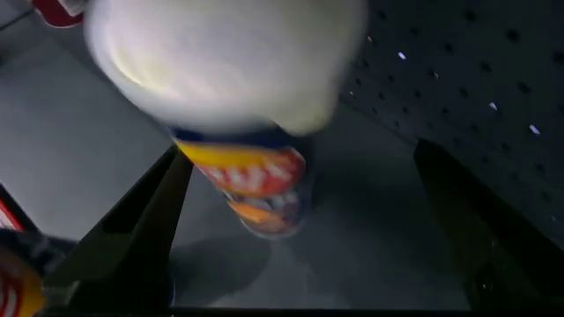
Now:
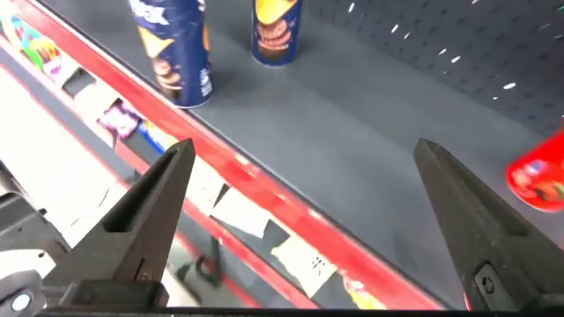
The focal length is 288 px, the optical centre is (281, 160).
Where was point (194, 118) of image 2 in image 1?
out of view
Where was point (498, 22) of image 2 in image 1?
out of view
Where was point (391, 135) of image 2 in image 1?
out of view
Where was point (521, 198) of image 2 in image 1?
out of view
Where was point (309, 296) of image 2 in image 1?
out of view
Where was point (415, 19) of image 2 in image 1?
[538, 160]
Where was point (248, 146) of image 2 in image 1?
out of view
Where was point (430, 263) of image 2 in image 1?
out of view
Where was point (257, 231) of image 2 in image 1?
out of view
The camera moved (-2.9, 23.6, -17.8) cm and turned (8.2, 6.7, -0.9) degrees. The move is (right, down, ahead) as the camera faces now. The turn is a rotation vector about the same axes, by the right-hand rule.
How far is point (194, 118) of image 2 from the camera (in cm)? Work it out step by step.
Match in image 1: out of view, so can't triangulate
Estimated depth ≈ 35.0 cm
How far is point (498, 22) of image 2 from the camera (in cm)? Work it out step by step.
Match in image 1: out of view, so can't triangulate
Estimated depth ≈ 35.1 cm
